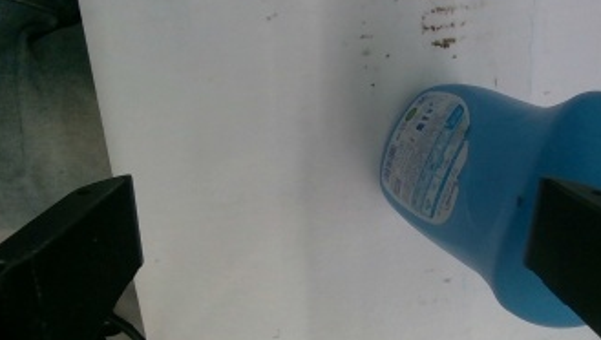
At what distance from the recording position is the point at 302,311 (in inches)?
12.11

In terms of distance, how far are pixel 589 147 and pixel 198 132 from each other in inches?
8.61

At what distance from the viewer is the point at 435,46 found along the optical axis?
0.898 feet

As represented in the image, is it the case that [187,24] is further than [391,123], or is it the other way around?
[391,123]

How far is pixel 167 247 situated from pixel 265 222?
0.075m

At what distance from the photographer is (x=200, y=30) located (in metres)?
0.260

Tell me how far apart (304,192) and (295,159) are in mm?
25

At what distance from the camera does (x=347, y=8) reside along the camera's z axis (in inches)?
10.39

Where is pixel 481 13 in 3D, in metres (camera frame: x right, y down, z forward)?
(0.124, -0.107, 0.271)

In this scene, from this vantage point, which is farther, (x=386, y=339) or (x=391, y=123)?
(x=386, y=339)

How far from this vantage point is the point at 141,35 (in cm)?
25.8

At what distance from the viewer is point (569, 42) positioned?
28.0 centimetres

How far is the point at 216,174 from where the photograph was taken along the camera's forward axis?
28.0cm

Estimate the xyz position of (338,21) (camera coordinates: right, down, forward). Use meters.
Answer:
(0.026, -0.100, 0.265)

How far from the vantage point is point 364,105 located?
0.278 meters

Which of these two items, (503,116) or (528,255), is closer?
(528,255)

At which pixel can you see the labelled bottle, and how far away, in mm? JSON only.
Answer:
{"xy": [492, 194], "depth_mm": 151}

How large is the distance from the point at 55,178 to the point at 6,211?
6.0cm
